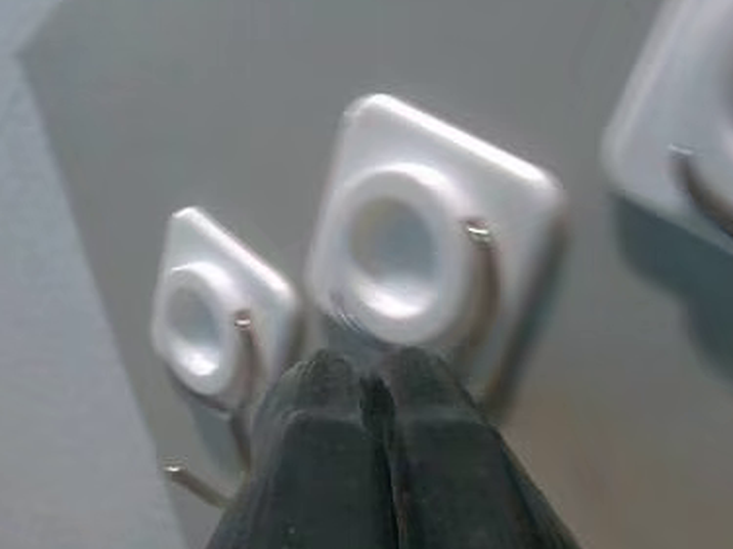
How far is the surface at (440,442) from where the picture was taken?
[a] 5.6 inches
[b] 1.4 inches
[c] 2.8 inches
c
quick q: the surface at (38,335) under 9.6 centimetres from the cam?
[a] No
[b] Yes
a
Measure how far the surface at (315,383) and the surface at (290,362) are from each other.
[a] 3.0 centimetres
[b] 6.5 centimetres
b
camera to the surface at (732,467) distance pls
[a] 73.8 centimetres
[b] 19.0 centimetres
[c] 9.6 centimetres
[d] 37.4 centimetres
c
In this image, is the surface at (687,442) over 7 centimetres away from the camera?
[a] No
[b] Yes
b
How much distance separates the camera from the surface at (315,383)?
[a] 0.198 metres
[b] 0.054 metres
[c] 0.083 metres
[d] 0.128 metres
c
